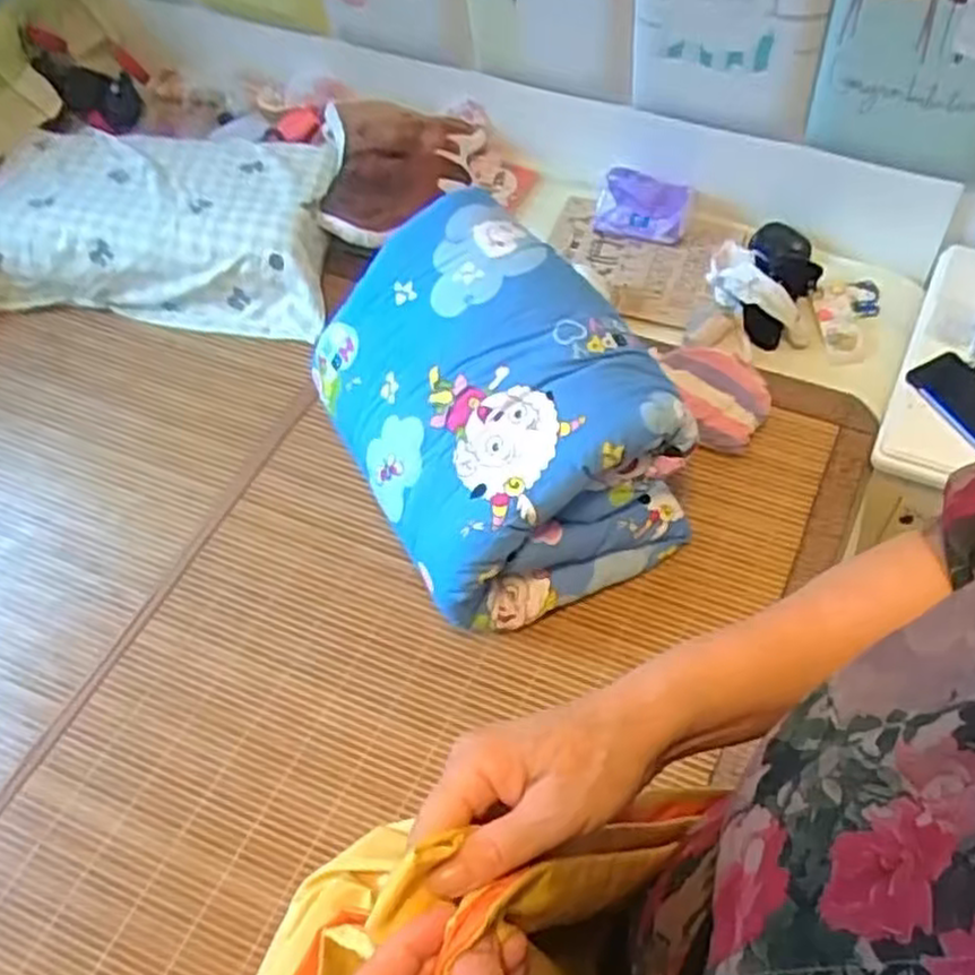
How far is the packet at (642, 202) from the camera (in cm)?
124.3
